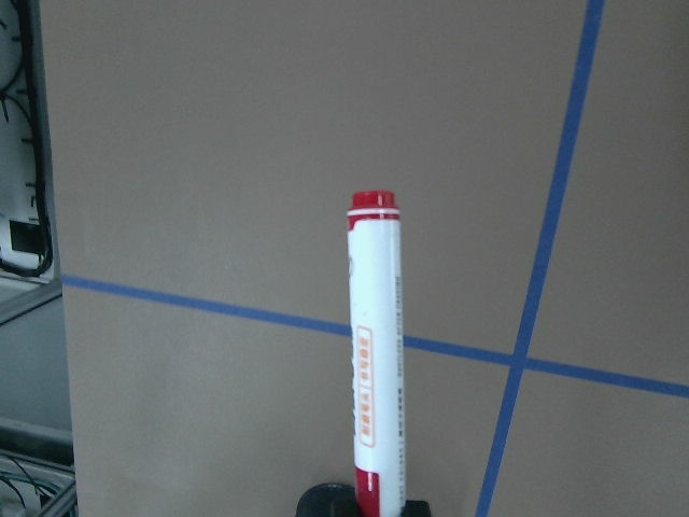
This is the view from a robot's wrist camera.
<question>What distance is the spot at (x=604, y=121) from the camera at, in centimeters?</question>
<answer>32.4 centimeters</answer>
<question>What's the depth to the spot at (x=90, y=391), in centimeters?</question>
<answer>46.9 centimeters</answer>
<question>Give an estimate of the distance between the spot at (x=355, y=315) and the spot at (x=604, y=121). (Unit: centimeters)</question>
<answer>27.5 centimeters</answer>
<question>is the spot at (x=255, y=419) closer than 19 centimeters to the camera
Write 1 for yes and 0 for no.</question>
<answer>0</answer>
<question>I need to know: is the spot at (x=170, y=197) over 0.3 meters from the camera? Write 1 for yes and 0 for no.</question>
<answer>1</answer>
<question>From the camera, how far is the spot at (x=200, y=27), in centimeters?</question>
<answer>35.1 centimeters</answer>
